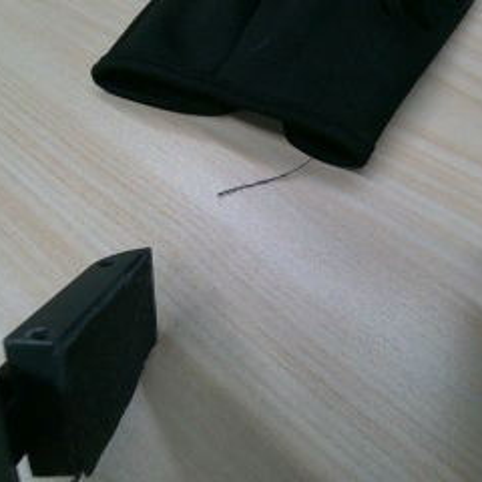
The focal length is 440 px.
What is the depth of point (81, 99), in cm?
14.0
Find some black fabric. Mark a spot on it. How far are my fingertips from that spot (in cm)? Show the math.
Where the fingertips would meet: pixel (319, 266), depth ≈ 11.2 cm
Black fabric: pixel (312, 63), depth ≈ 13.0 cm
Forward = object depth - fingertip depth = 13.0 - 11.2 = 1.8 cm
Right of the fingertips ≈ -0.1 cm
Down from the fingertips ≈ -5.9 cm
Total distance = √(forward² + right² + down²) = √(1.8² + (-0.1)² + (-5.9)²) = 6.2 cm
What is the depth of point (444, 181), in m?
0.125
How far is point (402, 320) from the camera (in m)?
0.105
